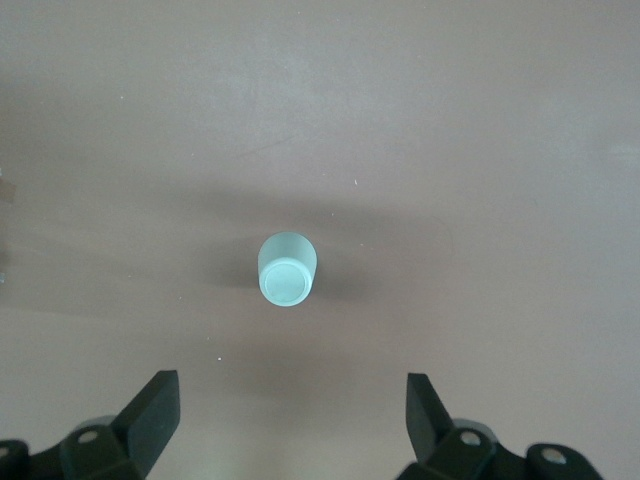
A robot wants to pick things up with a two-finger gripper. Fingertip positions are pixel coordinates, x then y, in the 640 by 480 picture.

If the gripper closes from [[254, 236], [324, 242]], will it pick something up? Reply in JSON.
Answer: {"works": false, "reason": "slips"}

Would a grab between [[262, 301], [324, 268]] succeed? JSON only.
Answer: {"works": true}

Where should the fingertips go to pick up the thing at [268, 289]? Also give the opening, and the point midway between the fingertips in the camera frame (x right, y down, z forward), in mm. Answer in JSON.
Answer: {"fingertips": [[252, 266], [320, 272]], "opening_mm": 78, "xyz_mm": [-40, 32, 442]}

